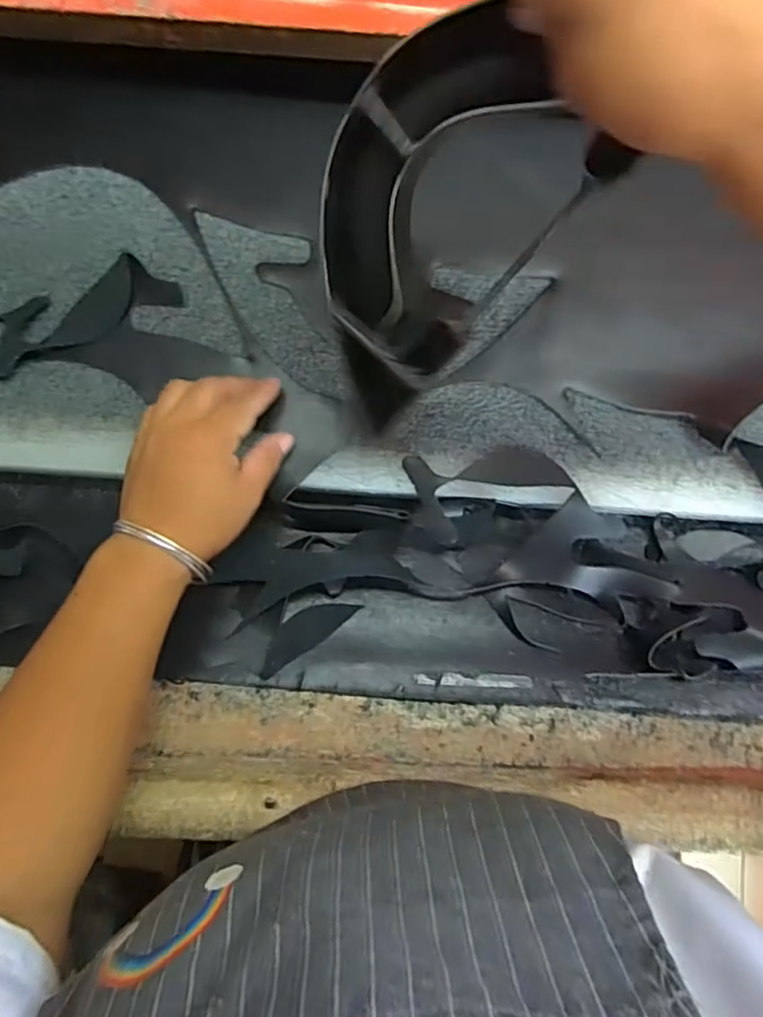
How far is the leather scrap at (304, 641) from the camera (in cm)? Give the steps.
Endpoints: (259, 675), (360, 605)
Actual span ≈ 9.0 cm
Apparent span = √((360 - 259)² + (675 - 605)²) = 123 px
Focal length ≈ 610 px
Depth = focal length · actual span / apparent span = 610 · 9.0 / 123 = 44.6 cm
